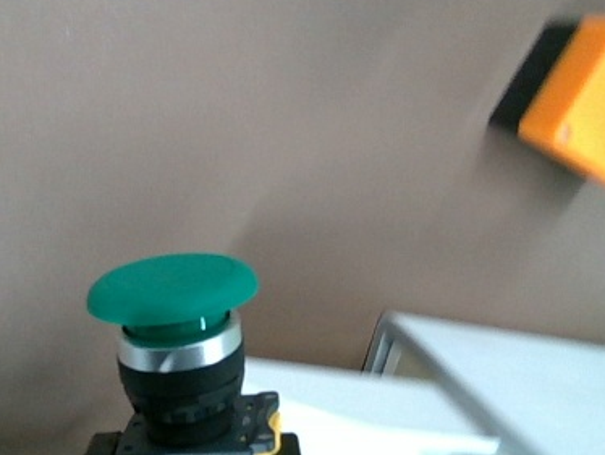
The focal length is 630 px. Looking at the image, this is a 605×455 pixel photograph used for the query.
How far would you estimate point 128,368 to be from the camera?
0.135m

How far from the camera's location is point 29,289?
35.8cm

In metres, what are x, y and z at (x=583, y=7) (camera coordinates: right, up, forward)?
(0.169, 0.134, 0.400)

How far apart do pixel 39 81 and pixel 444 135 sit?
0.793 feet

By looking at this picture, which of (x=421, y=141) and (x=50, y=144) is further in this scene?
(x=421, y=141)

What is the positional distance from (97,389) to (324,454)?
16.0 cm

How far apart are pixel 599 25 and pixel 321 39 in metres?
0.150

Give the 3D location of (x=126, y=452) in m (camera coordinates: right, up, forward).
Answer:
(-0.039, -0.051, 0.137)

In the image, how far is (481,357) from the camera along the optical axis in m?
0.401

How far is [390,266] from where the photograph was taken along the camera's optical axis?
0.421m

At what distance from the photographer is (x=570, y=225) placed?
1.477ft

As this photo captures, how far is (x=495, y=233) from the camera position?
0.436 m

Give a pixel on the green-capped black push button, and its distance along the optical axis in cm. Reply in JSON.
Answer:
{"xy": [175, 332], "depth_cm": 13.4}

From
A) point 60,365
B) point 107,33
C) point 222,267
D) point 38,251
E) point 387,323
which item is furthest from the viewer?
point 387,323

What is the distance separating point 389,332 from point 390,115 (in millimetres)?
143

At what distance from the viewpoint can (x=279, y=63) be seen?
359mm

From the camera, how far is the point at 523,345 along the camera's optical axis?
17.49 inches

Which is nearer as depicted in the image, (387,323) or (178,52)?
(178,52)
